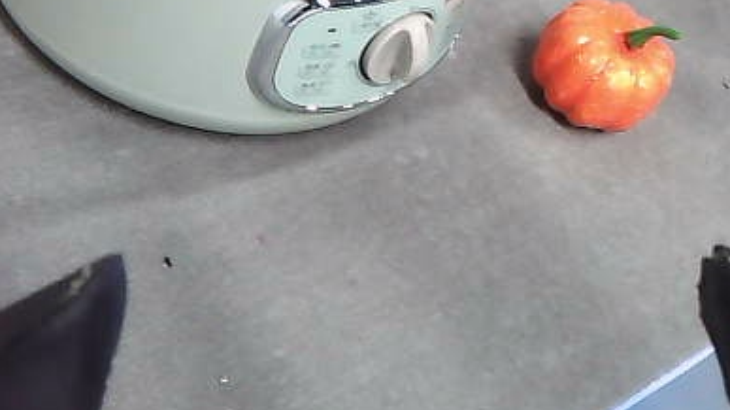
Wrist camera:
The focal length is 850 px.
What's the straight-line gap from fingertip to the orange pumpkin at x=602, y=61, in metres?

0.368

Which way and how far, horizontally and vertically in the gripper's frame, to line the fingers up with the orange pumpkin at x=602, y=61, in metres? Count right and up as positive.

(0.104, -0.074)

